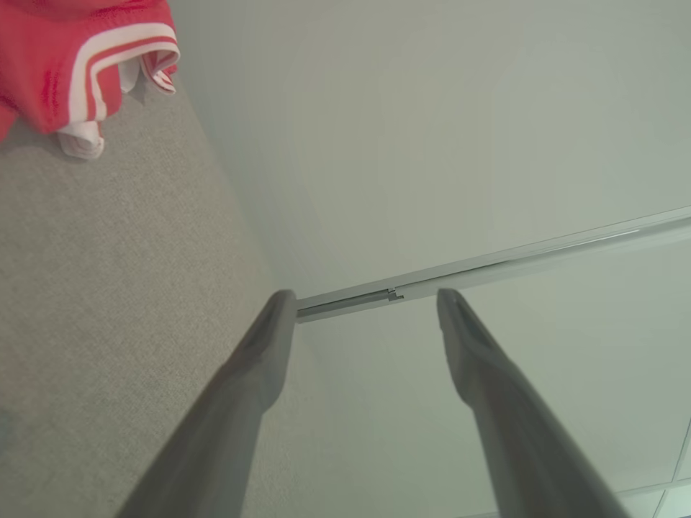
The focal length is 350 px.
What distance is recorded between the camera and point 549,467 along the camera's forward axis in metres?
0.050

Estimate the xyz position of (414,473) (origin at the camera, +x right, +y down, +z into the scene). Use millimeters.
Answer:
(217, 683, 1076)

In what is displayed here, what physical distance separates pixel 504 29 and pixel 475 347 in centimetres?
63.4

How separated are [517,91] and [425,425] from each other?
85.8cm

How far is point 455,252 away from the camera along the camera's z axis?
722mm

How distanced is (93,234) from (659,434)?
4.606 ft

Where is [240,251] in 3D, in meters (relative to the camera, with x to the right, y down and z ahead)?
(-0.104, -0.007, 0.359)

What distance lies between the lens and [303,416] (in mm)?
391

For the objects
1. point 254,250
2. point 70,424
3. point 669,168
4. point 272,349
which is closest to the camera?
point 272,349

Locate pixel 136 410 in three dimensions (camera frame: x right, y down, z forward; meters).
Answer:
(-0.107, 0.078, 0.182)

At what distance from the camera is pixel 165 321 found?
0.726ft

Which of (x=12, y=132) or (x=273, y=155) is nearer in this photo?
(x=12, y=132)

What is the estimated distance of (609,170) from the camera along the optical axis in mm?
631

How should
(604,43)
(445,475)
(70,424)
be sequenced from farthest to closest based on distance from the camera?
(445,475)
(604,43)
(70,424)

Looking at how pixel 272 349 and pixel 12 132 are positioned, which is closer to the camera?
pixel 272 349

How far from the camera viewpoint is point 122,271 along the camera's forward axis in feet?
0.655

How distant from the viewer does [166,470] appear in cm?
5.8

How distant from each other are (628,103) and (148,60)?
0.717 meters

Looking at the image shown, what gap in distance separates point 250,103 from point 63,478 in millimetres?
574

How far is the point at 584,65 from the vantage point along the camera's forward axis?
55.4cm

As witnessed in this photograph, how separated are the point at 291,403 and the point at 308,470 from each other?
7.3 cm

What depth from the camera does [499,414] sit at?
2.46 inches

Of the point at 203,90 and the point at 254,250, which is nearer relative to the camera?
the point at 254,250
